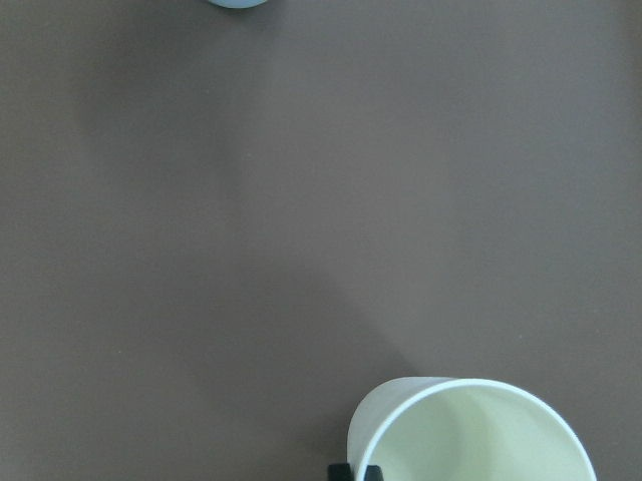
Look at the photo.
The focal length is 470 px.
* **3D dist pixel (482, 104) to pixel (220, 355):** 7.1 inches.
* **depth at pixel (387, 89):** 9.0 inches.
* **distance camera to pixel (482, 104):** 9.2 inches.
* **camera-to-pixel (39, 237) distance:** 8.7 inches.
